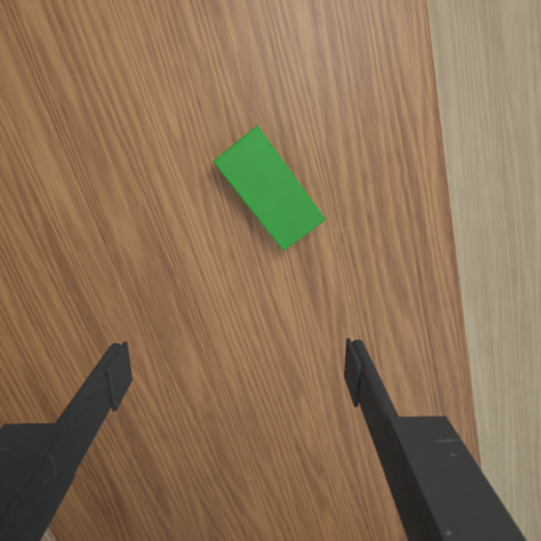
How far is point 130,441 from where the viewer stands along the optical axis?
16.88 inches

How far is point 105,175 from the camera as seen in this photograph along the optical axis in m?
0.334

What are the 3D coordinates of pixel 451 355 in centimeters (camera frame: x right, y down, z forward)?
(18.5, 8.6, 40.4)

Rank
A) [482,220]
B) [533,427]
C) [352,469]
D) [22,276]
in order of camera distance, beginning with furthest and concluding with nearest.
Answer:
[533,427] > [482,220] > [352,469] > [22,276]

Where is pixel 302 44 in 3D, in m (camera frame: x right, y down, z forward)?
(0.025, -0.174, 0.306)

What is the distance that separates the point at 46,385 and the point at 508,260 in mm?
1241

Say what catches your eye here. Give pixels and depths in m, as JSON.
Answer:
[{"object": "block", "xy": [269, 188], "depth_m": 0.311}]

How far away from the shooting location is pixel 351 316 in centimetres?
38.6

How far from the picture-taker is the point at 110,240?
0.353 m

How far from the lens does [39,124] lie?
0.319 meters

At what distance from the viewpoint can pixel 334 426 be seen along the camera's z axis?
43.1 centimetres

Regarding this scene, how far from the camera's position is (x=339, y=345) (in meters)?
0.397

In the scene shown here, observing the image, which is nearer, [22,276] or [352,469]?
[22,276]

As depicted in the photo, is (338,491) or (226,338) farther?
(338,491)

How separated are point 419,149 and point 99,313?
0.325 meters

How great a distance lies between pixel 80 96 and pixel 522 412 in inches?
63.71

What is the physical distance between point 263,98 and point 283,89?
0.017 metres

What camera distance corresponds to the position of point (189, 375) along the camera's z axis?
15.87 inches
